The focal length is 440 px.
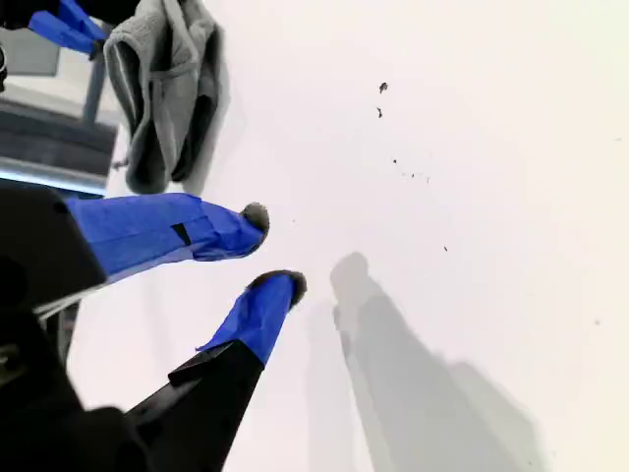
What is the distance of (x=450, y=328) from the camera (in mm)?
114

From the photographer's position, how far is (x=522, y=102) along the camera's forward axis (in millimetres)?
108

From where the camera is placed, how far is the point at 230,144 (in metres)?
0.253

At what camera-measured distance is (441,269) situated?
0.392ft

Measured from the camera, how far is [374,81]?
15.6 cm

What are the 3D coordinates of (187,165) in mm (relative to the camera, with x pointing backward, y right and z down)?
(-302, -89, -47)

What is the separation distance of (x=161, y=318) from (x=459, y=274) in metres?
0.235

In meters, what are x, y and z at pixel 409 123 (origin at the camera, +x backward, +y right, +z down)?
(-0.139, 0.028, -0.035)

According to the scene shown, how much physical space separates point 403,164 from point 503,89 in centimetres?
3.5

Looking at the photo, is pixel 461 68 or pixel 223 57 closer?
pixel 461 68

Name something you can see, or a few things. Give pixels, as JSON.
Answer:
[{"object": "towel", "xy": [162, 88]}]

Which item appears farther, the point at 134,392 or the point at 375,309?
the point at 134,392

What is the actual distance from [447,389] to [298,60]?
0.511ft

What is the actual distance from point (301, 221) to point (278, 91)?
0.073 metres

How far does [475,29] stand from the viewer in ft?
0.404

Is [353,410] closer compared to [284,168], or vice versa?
[353,410]

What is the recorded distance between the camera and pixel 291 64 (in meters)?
0.209

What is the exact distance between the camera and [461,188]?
11.9 cm
